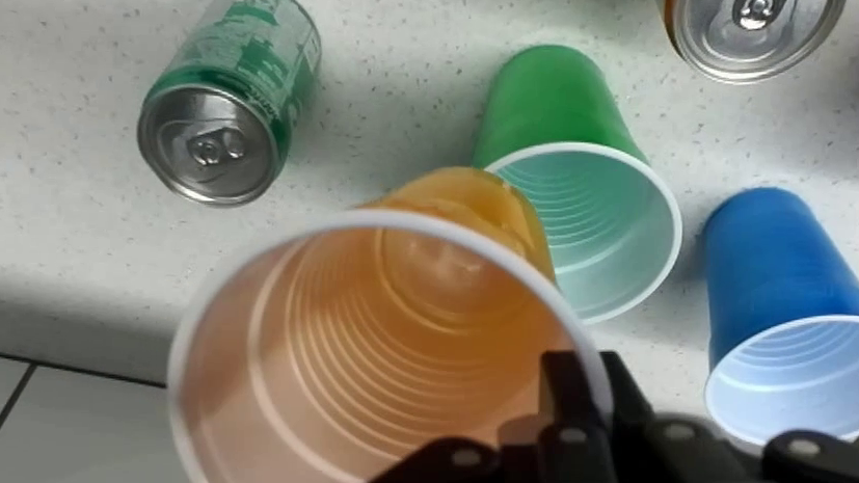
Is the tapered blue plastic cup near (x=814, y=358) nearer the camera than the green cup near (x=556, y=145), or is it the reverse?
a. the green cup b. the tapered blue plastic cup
a.
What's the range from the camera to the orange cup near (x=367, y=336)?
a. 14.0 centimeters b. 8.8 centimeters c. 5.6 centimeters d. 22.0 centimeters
d.
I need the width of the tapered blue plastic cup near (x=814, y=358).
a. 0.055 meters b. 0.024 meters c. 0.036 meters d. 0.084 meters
d.
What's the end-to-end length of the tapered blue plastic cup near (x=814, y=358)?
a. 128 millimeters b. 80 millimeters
a.
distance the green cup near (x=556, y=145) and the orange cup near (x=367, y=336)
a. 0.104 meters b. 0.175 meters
a.
